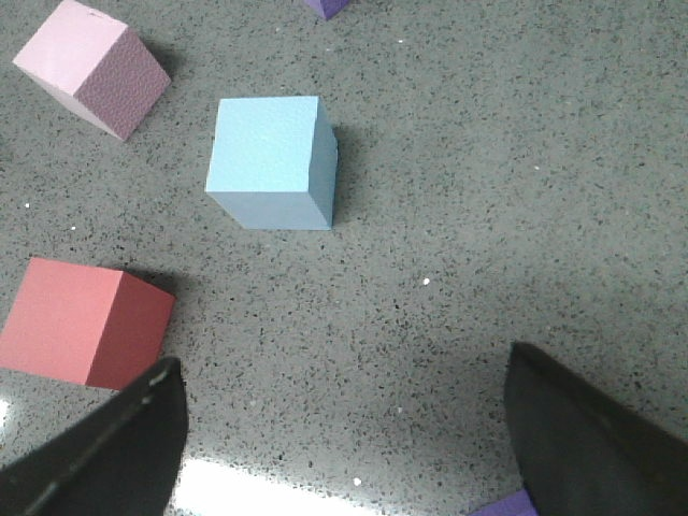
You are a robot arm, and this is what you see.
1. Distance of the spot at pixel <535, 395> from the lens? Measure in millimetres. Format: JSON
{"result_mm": 99}
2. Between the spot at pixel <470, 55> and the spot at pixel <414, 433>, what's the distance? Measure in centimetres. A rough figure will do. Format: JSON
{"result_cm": 25}
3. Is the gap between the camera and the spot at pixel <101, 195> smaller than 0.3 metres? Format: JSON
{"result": false}
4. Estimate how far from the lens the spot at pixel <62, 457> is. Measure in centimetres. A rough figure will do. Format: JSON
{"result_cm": 8}
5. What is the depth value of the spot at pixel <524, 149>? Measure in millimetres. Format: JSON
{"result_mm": 333}
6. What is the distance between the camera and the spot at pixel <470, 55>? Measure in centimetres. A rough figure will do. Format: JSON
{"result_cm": 36}
